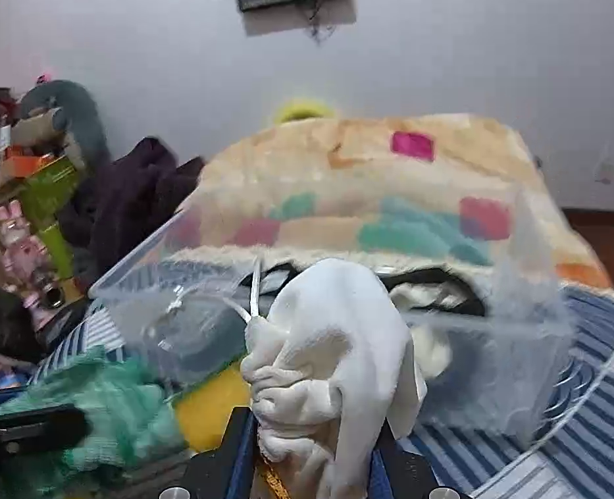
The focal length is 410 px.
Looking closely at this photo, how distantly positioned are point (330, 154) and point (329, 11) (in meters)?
0.91

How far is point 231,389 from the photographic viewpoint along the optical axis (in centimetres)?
15.9

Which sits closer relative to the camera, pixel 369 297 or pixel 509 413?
pixel 369 297

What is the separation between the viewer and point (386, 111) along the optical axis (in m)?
1.50

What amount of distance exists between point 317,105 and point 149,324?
56.87 inches

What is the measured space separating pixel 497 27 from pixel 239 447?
162.8 cm

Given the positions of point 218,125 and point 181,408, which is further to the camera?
point 218,125

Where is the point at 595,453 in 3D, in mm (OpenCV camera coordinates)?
(151, 96, 150)

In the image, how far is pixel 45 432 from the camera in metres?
0.13

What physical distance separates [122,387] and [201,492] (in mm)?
119

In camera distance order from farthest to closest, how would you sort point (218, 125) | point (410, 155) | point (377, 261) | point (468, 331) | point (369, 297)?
point (218, 125)
point (410, 155)
point (377, 261)
point (468, 331)
point (369, 297)

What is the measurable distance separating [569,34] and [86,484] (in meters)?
1.79

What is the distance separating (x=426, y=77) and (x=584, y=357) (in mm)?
1424

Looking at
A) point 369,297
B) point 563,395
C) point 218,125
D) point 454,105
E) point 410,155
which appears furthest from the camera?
point 218,125

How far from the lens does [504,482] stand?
15.3 centimetres

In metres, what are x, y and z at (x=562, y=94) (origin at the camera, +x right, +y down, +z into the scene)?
(0.993, -0.665, 1.306)

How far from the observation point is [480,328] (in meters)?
0.15

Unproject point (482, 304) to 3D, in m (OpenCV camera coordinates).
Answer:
(0.097, 0.028, 0.210)

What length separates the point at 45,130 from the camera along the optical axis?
1.48 metres

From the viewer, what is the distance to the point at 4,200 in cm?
135.5

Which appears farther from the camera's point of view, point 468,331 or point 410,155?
point 410,155

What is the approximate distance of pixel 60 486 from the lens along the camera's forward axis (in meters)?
0.13

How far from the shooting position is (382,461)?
8.7 cm
